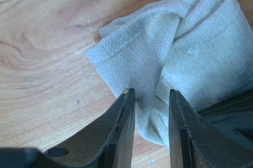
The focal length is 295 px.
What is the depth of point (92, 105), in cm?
18.5
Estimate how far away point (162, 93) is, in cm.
15.5
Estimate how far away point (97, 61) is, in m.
0.151
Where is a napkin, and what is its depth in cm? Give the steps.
Location: (185, 44)
Edge pixels: (132, 88), (244, 15)
Span in the image = √((244 − 132)² + (88 − 15)²) = 134 px
True span ≈ 6.8 cm
Distance = focal length × true span ÷ span in the image = 295 × 6.8 ÷ 134 = 15.0 cm
